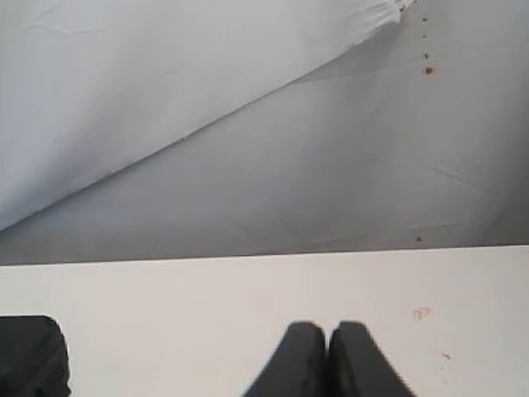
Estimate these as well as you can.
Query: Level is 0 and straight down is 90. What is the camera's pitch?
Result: About 20 degrees
